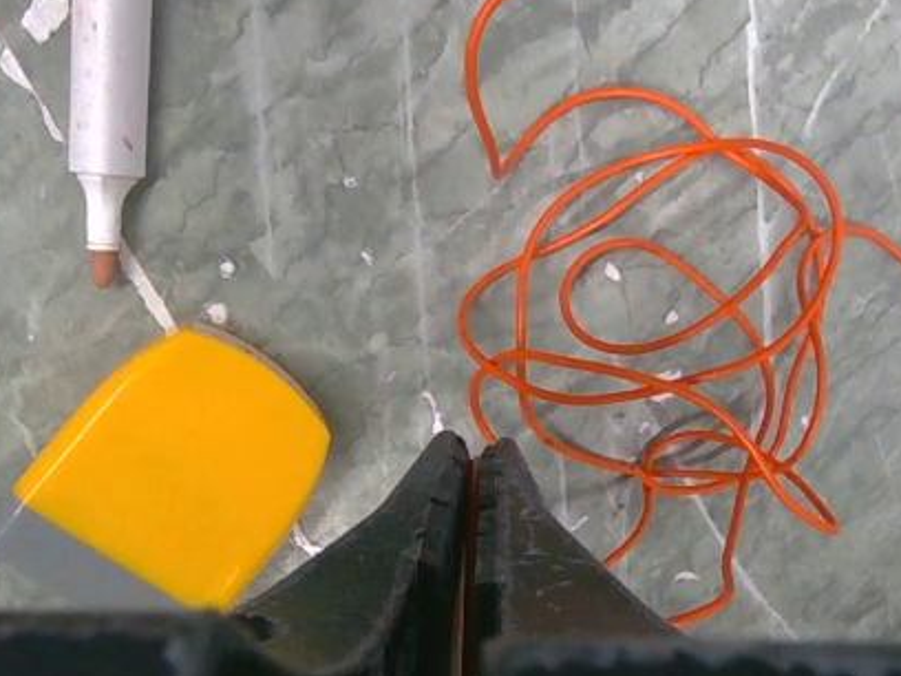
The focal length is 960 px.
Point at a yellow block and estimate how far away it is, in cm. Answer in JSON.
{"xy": [171, 478], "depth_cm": 16.5}
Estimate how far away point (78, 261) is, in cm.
17.6
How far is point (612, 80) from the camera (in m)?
0.20
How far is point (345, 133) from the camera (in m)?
0.18
